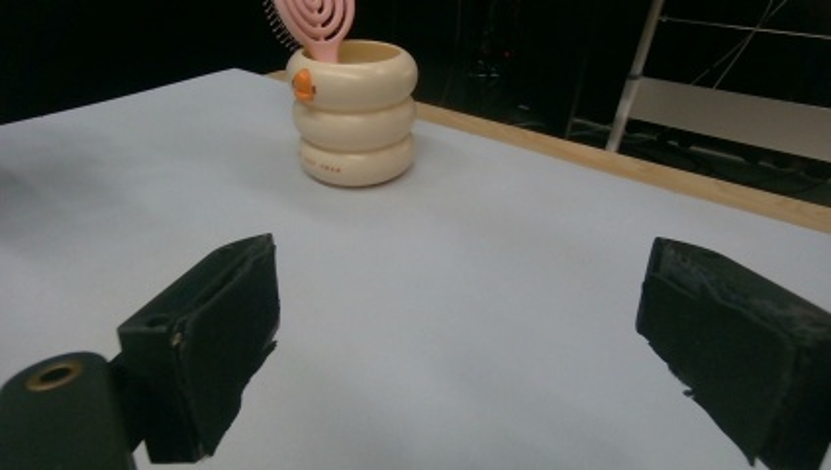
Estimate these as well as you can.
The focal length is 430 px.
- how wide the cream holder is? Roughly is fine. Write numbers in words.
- Ten centimetres.
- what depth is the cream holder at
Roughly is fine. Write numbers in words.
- Thirty-two centimetres.
